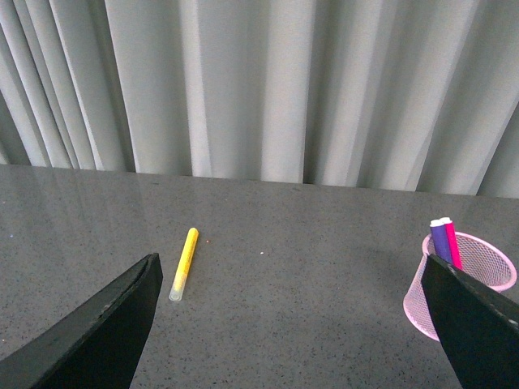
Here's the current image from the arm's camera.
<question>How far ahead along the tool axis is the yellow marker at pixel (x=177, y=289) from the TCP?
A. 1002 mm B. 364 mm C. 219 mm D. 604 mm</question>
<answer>C</answer>
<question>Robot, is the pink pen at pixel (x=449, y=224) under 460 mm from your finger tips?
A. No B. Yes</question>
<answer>B</answer>
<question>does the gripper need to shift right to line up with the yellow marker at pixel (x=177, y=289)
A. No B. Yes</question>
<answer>A</answer>
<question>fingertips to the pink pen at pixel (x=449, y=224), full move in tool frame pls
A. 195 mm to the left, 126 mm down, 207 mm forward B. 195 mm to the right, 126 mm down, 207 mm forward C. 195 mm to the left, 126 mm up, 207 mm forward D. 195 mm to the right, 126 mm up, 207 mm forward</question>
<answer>B</answer>
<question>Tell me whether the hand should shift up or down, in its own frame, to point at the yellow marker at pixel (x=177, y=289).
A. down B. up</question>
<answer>A</answer>
